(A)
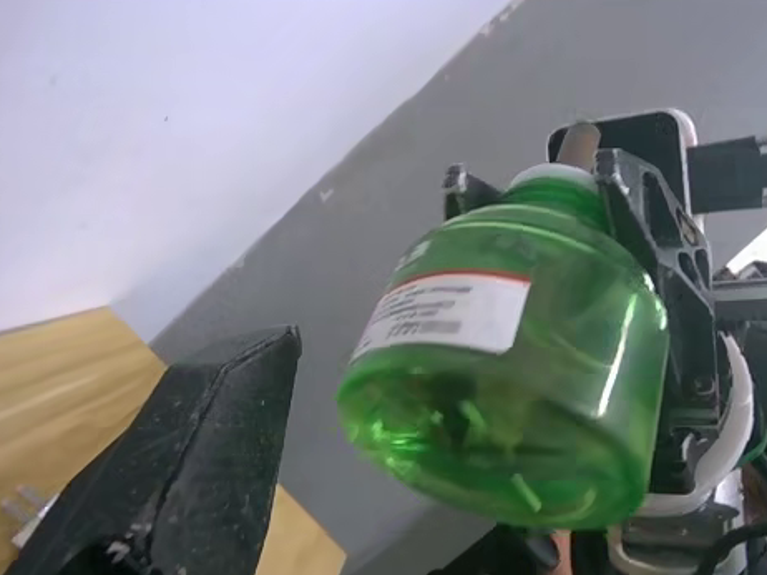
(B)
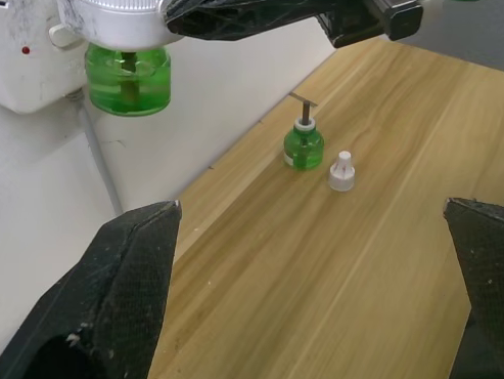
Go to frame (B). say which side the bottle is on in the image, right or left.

left

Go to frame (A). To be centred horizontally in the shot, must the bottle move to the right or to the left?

left

